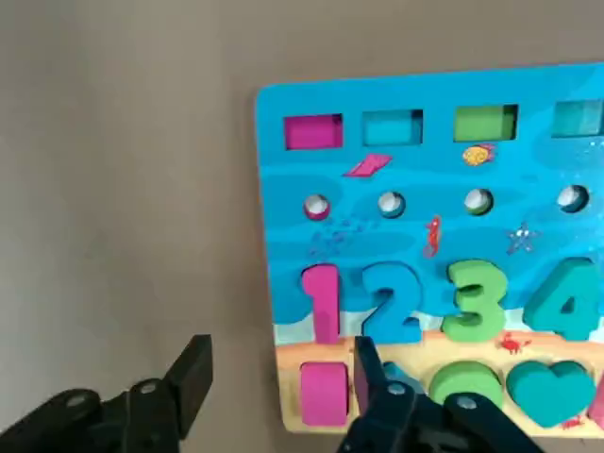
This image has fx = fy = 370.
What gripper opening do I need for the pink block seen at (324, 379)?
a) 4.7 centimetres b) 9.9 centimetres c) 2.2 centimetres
c

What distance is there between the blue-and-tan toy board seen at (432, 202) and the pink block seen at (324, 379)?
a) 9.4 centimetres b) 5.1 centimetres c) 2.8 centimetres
a

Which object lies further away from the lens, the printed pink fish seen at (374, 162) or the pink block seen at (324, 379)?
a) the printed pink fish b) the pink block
b

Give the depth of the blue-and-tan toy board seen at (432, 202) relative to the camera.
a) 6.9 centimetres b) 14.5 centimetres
b

